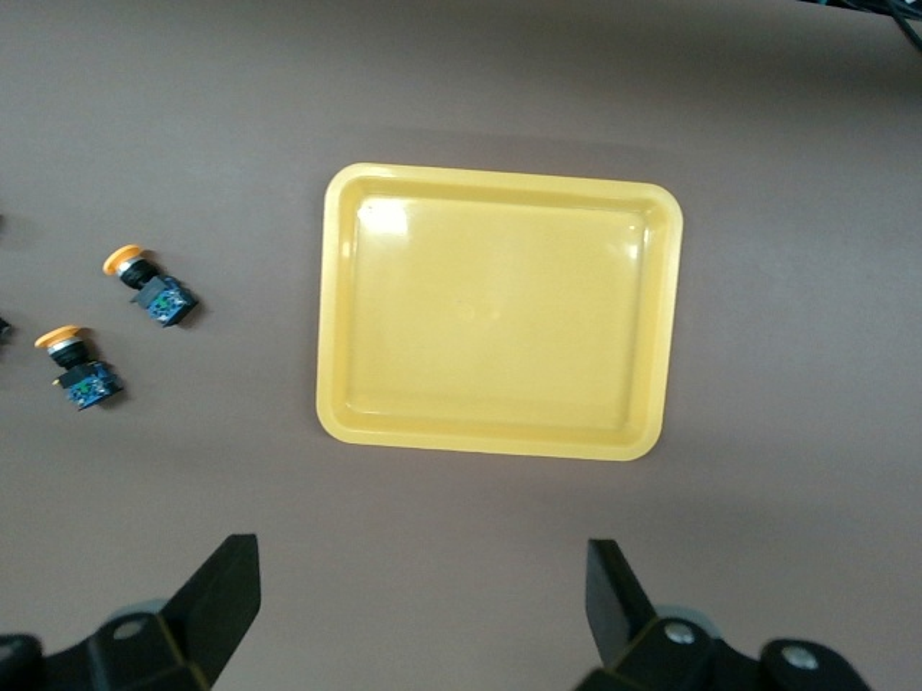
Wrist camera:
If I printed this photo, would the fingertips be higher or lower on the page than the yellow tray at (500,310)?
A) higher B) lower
B
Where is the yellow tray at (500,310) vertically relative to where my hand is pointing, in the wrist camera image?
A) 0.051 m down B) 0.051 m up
B
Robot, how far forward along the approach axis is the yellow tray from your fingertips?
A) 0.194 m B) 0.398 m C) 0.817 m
B
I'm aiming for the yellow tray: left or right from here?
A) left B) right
B
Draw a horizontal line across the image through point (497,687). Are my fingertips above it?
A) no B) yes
B
